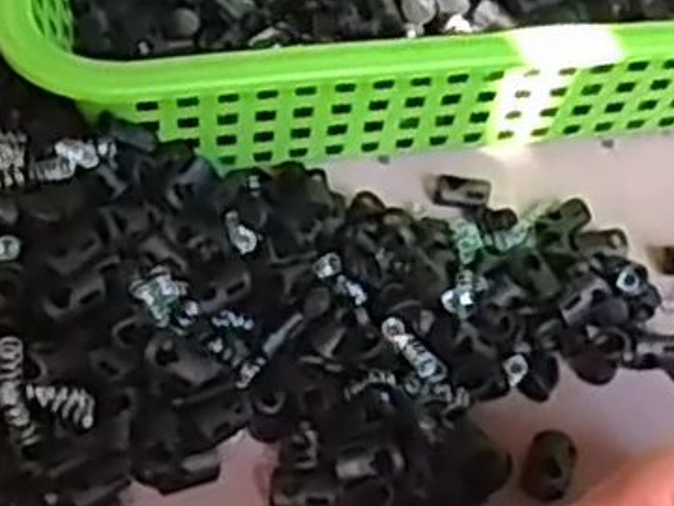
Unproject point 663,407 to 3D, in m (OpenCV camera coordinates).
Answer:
(0.106, 0.050, 0.383)

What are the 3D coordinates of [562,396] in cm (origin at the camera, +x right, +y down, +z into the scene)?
(7.3, 4.6, 38.3)

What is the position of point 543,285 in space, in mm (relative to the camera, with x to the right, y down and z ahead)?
(69, 11, 390)

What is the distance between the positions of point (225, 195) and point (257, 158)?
3.2 centimetres

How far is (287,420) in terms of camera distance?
36.3 centimetres

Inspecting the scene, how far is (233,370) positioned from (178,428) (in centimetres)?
2.4

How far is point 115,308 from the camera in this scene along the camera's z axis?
1.187 feet

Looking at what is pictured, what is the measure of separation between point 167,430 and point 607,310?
0.153 metres

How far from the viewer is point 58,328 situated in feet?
1.148

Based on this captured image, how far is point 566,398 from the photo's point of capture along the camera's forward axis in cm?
38.3

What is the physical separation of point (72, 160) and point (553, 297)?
6.33 inches

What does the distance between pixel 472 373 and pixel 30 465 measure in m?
0.133

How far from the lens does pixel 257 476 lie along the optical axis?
0.362 metres

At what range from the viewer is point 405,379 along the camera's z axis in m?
0.363

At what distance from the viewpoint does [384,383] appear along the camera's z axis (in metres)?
0.358

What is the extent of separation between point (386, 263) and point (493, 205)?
6.4cm

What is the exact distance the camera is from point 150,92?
0.375 metres

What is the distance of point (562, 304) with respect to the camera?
0.386 metres
